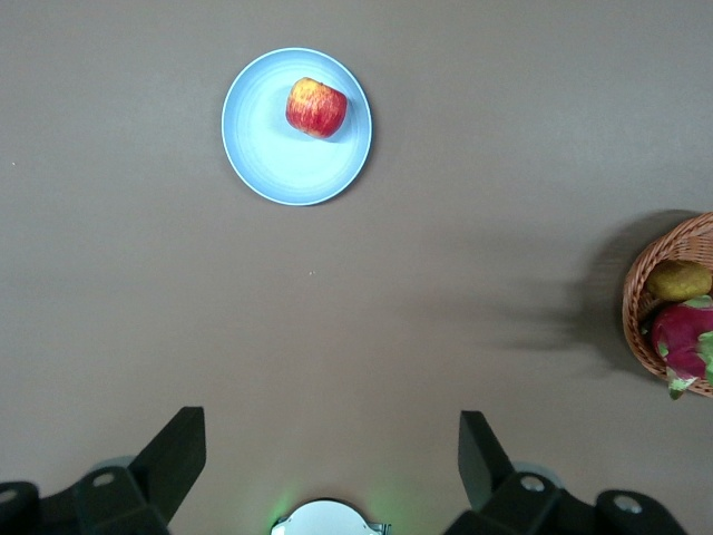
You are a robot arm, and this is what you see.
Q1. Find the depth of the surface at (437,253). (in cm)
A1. 62.0cm

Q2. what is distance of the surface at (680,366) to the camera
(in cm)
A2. 54.0cm

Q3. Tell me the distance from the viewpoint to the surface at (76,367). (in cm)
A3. 68.1cm

